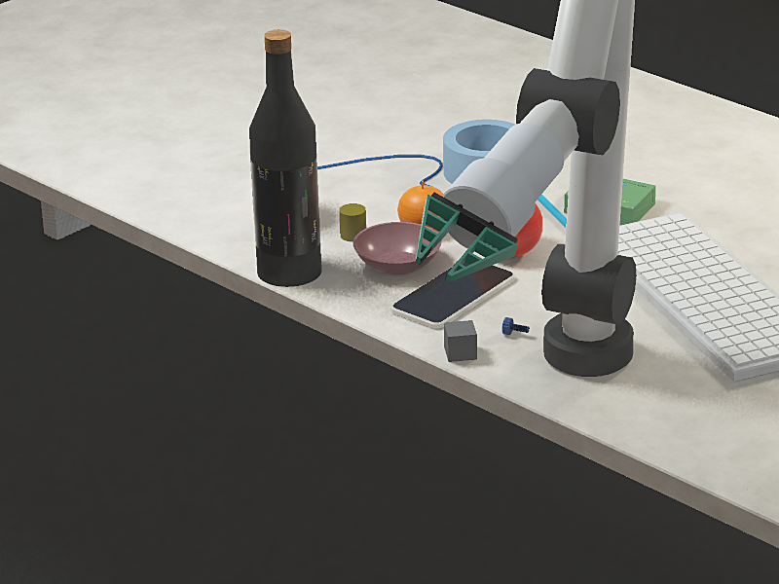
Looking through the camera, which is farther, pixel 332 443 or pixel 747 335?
pixel 332 443

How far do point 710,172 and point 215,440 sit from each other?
1.120 m

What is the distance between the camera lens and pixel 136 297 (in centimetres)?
443.9

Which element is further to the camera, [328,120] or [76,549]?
[76,549]

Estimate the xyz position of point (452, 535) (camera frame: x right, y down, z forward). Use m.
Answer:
(0.092, 0.358, 3.780)

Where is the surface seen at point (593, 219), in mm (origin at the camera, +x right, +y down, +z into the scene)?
(216, -77, 2728)

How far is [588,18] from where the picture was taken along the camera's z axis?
2.540 metres

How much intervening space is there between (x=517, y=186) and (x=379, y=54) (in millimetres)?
1183

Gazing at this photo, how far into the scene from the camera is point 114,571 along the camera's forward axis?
146.54 inches

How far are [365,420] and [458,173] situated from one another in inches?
37.41

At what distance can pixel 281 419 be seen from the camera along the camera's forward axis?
4.075 metres

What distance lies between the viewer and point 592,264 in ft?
9.014

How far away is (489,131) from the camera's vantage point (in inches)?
127.93

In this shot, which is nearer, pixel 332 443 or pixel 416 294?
pixel 416 294

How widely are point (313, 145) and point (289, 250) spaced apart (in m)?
0.128

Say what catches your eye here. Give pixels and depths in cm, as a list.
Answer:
- bolt (511, 327): 286.9 cm
- cylinder (352, 220): 306.6 cm

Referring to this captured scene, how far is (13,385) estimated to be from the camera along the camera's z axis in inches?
164.90

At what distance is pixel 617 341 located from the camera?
2.788m
